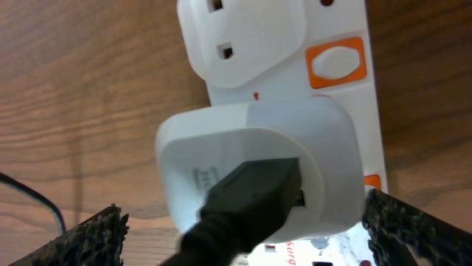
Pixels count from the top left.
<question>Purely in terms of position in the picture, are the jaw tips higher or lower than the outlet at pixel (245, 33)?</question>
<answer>Lower.</answer>
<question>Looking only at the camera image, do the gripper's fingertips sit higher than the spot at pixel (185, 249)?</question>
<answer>Yes.</answer>
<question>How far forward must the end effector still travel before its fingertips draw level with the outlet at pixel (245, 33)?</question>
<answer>About 0.025 m.</answer>
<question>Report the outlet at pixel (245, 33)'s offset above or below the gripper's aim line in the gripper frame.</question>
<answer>Up 0.067 m.</answer>
